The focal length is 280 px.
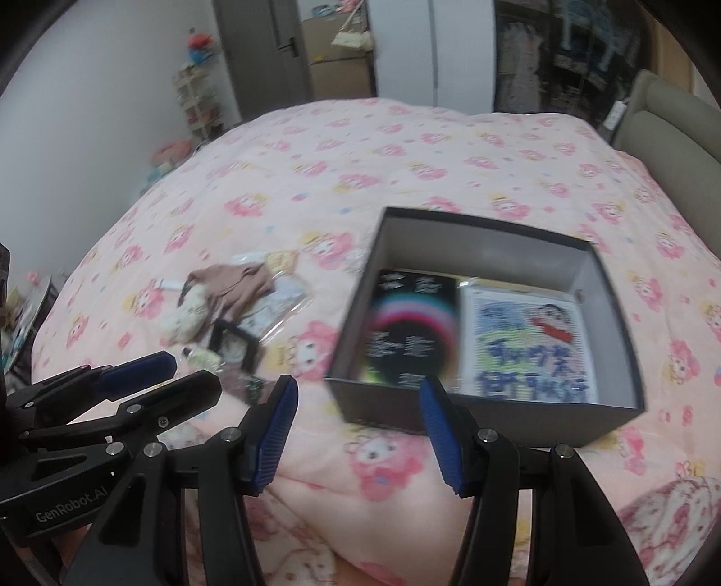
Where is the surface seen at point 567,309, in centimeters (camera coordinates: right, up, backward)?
(27.5, 0.0, -29.0)

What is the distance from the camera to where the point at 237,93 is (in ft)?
6.378

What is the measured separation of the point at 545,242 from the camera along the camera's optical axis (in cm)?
30.1

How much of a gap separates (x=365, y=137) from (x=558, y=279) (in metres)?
0.670

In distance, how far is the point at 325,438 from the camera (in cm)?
25.8

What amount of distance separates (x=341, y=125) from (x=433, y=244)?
2.382ft

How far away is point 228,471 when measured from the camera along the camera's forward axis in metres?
0.058

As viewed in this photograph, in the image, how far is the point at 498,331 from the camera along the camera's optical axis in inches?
11.33

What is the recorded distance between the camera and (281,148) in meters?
0.713

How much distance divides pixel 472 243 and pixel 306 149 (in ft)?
1.970

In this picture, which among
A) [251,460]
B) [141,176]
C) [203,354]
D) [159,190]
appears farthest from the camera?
[141,176]

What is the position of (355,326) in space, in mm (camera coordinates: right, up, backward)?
(-2, -17, -270)

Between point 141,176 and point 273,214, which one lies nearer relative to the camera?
point 273,214

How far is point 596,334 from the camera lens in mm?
251

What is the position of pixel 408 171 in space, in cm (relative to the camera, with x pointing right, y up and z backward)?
(11.3, 31.0, -57.2)

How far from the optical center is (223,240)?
46.4cm

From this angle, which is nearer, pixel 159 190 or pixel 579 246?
pixel 579 246

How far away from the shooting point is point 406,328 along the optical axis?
298 mm

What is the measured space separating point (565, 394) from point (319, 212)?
1.591 feet

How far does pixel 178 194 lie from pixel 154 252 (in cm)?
29.0

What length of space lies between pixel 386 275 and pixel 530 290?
0.667 ft

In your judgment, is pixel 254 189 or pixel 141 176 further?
pixel 141 176

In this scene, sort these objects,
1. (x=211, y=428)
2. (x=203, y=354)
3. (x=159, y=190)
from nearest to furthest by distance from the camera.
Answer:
(x=211, y=428), (x=203, y=354), (x=159, y=190)
